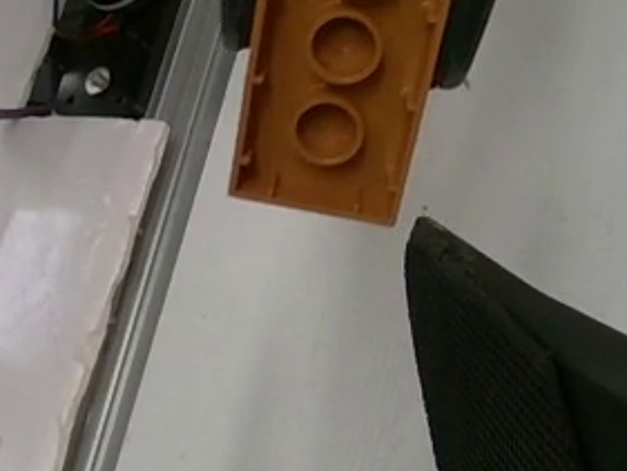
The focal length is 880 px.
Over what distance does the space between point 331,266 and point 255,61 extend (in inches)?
11.10

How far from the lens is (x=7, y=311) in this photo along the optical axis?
50.6 cm

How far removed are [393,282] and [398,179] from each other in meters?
0.255

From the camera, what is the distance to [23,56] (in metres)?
0.584

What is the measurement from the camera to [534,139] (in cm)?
40.5

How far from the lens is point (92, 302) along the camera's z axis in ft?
1.575

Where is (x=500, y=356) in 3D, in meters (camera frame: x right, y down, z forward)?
(0.021, 0.013, 0.103)

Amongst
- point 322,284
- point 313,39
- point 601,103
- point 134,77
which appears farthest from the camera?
point 134,77

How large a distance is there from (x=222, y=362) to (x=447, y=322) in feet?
1.054

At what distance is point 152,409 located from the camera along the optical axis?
0.446 metres

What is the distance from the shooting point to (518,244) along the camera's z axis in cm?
39.2

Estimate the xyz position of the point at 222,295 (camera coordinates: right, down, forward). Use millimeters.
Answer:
(-47, 30, 450)

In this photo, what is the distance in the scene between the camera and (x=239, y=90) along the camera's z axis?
1.608 ft

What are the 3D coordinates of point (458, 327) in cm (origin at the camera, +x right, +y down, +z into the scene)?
(1.9, 1.2, 12.0)

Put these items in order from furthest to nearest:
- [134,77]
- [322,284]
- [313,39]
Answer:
[134,77], [322,284], [313,39]

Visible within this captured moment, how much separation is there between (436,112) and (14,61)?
31.5cm

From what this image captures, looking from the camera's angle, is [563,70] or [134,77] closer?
[563,70]

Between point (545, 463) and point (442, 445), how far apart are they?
0.133ft

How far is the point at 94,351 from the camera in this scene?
471 millimetres

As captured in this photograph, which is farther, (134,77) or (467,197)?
(134,77)

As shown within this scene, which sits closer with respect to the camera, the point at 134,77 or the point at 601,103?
the point at 601,103

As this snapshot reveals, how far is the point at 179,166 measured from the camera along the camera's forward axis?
0.492 m

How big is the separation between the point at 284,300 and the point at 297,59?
11.28 inches
